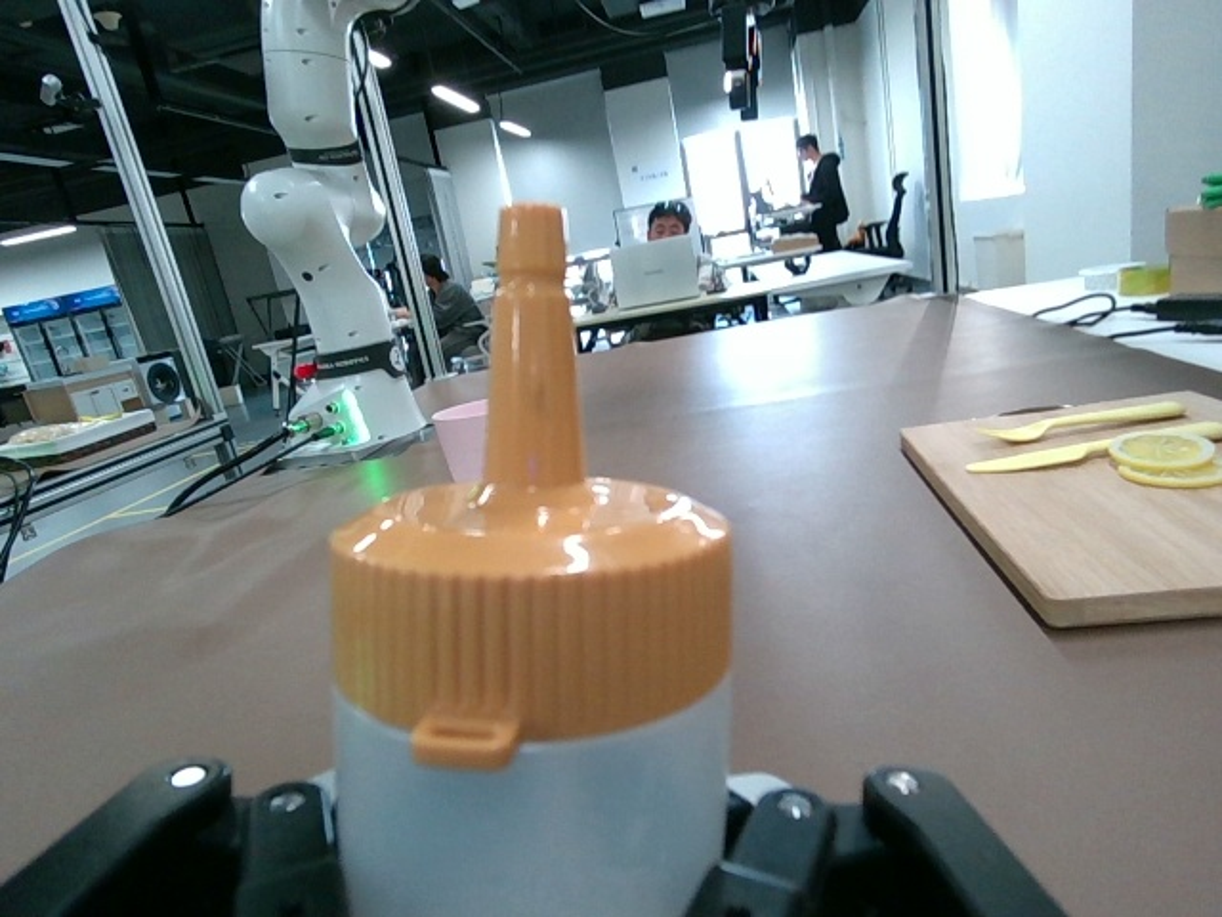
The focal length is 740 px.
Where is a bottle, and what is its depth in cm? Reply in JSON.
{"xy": [531, 616], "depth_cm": 7.9}
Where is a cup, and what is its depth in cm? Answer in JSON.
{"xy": [461, 425], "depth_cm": 50.7}
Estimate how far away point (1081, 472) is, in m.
0.486
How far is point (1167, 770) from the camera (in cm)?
26.2
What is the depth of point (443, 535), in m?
0.087
